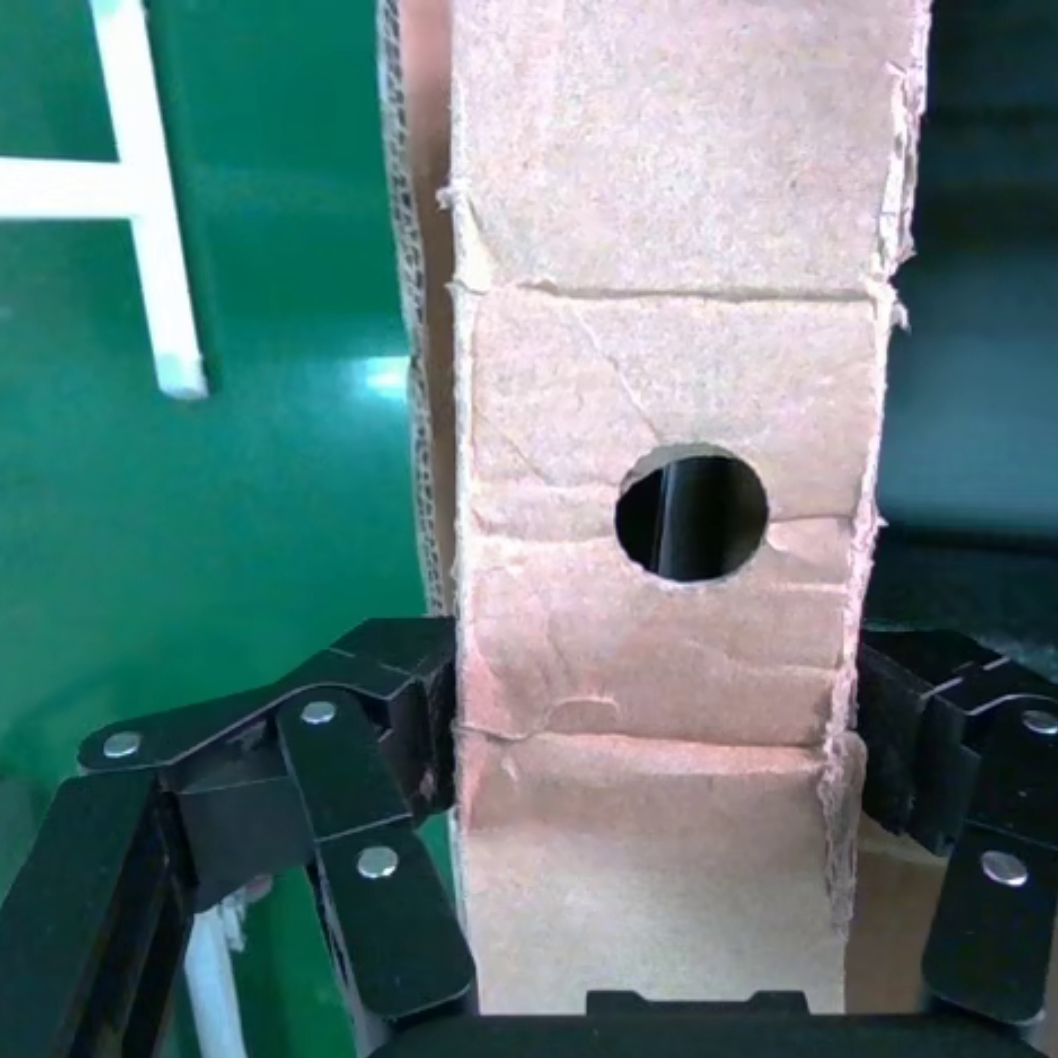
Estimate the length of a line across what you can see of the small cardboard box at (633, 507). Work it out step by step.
True size ~ 5.1 cm
Endpoints: (459, 507), (871, 507)
Apparent size = 871 - 459 = 412 px
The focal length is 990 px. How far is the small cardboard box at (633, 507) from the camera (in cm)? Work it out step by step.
Distance from the camera = focal length * true size / apparent size = 990 * 5.1 / 412 = 12.3 cm
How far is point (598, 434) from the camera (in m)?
0.122
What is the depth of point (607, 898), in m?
0.133
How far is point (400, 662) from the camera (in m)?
0.134
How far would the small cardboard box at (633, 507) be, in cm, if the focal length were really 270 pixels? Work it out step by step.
Distance from the camera = focal length * true size / apparent size = 270 * 5.1 / 412 = 3.3 cm
